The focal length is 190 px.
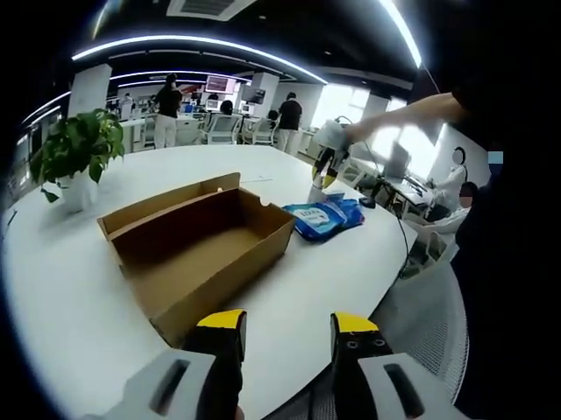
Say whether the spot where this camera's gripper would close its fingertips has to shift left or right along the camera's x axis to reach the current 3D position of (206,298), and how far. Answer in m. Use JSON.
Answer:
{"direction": "left", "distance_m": 0.101}

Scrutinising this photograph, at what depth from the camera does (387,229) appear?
63.8cm

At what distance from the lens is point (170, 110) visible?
1.769 meters

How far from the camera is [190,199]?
439 millimetres

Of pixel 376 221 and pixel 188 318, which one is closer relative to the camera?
pixel 188 318

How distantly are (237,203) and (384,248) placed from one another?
0.446 m

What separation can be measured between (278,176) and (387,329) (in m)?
0.692

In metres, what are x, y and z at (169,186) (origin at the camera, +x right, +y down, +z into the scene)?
(-0.382, -0.132, 0.490)

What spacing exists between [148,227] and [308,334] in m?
0.305

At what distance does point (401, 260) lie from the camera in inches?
19.31

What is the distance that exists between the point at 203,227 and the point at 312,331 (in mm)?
284

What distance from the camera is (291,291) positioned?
1.033 ft

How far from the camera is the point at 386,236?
0.588 m

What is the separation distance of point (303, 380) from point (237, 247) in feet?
0.897

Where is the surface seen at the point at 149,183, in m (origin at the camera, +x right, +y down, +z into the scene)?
(-0.471, -0.151, 0.477)

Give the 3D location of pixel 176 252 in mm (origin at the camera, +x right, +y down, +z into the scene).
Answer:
(-214, 46, 302)

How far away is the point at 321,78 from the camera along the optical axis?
384.5cm

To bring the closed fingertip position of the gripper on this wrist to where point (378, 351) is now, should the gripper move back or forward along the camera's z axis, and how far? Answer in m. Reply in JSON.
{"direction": "back", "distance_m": 0.063}

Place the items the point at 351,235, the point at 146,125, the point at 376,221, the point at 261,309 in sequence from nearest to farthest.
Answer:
the point at 261,309, the point at 351,235, the point at 376,221, the point at 146,125

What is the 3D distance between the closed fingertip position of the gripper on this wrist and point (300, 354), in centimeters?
16.4

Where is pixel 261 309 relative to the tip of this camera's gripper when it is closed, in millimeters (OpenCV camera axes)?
(-41, 79, 146)

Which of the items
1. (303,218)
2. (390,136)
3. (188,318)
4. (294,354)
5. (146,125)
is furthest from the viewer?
(390,136)

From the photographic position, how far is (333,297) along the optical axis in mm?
324

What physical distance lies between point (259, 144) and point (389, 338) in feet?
10.968

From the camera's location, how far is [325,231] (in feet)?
1.481

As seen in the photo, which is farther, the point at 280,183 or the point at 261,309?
the point at 280,183

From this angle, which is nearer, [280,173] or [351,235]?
[351,235]
